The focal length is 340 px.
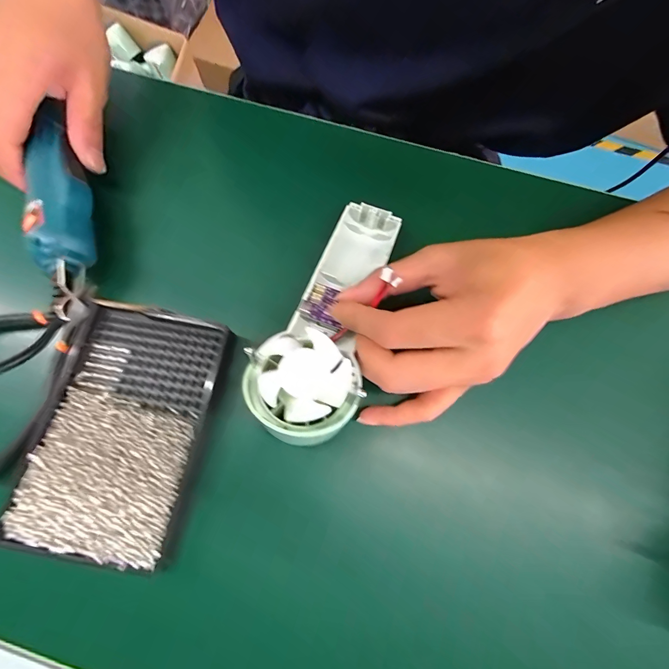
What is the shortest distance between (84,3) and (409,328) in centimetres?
30.3

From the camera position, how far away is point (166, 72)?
2.448 ft

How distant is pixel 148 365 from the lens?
20.8 cm

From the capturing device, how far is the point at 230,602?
1.348ft

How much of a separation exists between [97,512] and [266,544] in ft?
1.060

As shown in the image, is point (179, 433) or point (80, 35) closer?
point (179, 433)

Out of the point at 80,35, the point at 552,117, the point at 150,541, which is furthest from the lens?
the point at 552,117

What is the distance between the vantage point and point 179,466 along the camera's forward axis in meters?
0.188

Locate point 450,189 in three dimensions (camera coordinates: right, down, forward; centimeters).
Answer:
(10.4, -13.0, 30.0)

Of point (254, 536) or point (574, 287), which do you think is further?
point (254, 536)

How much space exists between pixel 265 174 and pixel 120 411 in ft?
0.841

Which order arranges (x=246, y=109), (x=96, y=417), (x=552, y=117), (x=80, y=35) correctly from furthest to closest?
(x=246, y=109) > (x=552, y=117) > (x=80, y=35) > (x=96, y=417)

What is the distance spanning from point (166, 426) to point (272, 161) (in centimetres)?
27.0

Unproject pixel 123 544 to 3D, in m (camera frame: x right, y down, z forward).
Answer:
(-0.108, 0.107, 0.171)

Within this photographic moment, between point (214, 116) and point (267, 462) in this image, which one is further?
point (267, 462)

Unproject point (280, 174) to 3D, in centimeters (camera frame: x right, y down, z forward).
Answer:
(-5.5, -16.4, 33.8)

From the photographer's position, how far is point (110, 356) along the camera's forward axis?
20.8 cm

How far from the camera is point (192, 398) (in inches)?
7.99

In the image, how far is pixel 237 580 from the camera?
42.6 cm

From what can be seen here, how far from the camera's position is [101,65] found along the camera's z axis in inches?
9.06

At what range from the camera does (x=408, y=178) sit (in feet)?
1.035

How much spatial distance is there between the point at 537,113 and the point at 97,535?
43.3 cm

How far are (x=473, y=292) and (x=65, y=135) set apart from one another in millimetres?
285
